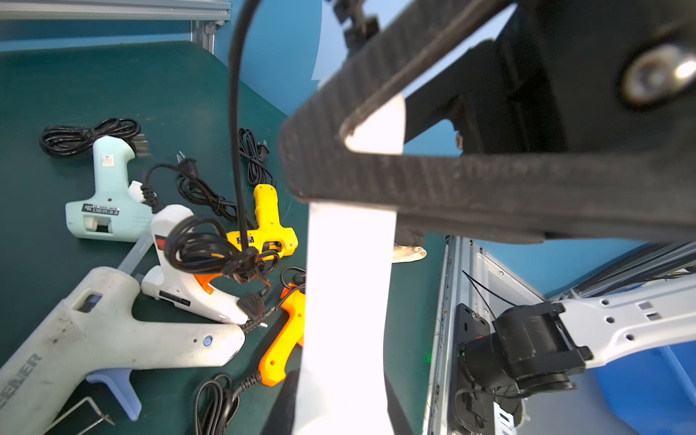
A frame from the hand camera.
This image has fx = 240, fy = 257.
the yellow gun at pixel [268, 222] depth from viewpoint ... 12.8 inches
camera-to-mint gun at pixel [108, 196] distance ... 9.8 inches
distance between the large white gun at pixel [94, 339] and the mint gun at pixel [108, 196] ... 5.6 inches
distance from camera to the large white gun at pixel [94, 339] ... 7.0 inches
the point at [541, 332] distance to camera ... 10.7 inches
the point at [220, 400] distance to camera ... 2.9 inches
